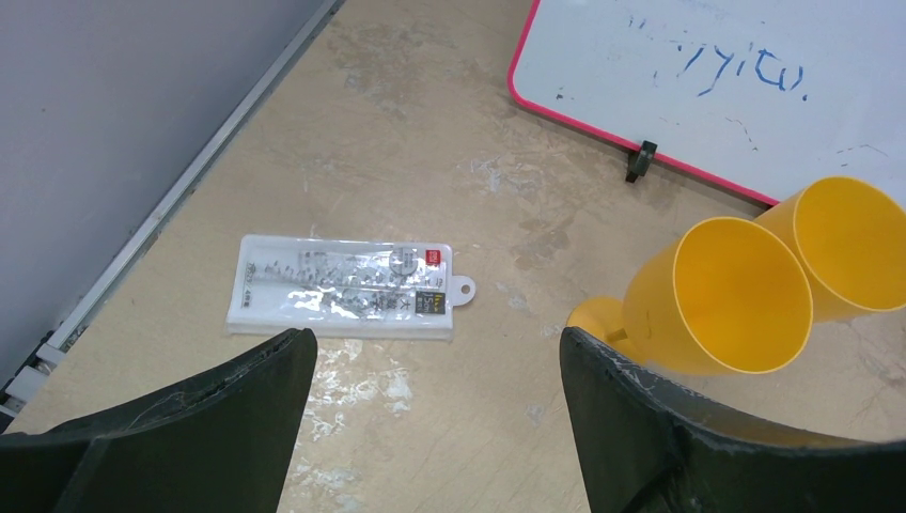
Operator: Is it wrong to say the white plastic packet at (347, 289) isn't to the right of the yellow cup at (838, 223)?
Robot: No.
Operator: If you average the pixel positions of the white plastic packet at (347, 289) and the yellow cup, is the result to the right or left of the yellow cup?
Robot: Left.
